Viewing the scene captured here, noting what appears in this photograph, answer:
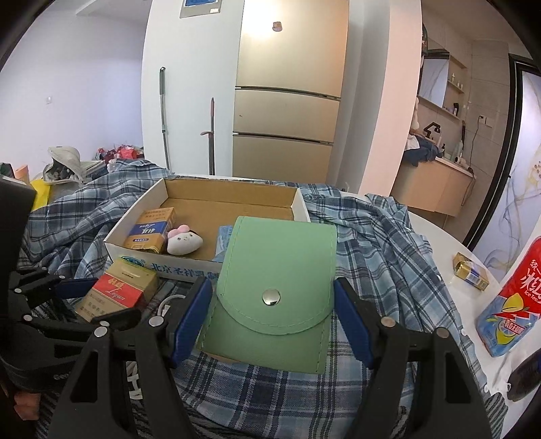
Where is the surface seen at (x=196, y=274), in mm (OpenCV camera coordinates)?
(-74, 49, 196)

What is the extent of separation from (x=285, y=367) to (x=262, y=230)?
87 mm

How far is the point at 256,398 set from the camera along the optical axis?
12.1cm

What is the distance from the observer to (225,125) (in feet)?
4.648

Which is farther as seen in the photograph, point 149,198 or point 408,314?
point 149,198

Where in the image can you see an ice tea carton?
(511, 304)

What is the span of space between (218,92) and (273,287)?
1.582 m

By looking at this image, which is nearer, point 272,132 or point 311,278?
point 311,278

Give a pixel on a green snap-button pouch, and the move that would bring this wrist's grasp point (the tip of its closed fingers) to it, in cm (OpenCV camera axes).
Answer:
(277, 287), offset (0.3, -0.1, -1.6)

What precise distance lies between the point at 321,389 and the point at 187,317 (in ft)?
0.440

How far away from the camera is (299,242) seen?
13.0cm

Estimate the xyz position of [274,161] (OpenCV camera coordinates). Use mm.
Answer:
(25, -333, 1056)

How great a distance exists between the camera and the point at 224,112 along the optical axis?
1358mm

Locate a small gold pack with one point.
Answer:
[472, 270]

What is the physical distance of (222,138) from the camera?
1.475 m

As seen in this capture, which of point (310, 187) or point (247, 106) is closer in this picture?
point (310, 187)

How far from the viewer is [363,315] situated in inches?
3.01

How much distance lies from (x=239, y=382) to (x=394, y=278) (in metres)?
0.214

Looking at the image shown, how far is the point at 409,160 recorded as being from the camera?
1059mm

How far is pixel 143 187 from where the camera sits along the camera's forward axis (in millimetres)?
361
